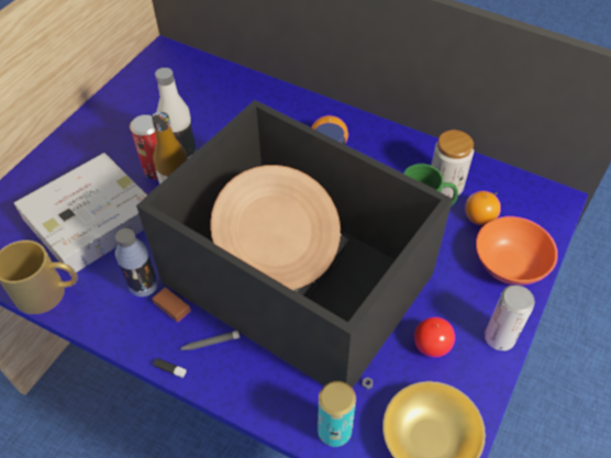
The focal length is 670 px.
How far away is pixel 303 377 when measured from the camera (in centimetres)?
111.4

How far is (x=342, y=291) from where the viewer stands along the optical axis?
1214 mm

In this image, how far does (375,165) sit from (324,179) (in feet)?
0.45

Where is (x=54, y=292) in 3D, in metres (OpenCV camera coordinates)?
(-0.437, 0.112, 1.187)

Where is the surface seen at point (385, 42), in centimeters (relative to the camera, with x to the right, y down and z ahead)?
(16.0, -37.3, 134.6)

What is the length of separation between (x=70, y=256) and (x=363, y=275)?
0.53 metres

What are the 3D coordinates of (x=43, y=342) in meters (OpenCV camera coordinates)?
(-0.666, 0.289, 1.731)

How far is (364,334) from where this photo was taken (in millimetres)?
985

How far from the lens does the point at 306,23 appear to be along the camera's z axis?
1.42 meters

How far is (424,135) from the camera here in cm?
146.2

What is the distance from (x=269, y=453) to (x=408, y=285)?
0.77m

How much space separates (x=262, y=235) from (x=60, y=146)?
57.2 centimetres

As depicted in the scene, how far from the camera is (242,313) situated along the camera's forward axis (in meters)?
1.10

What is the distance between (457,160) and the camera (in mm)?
1264

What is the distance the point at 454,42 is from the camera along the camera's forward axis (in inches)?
49.74

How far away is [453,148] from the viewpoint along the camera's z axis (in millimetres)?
1260
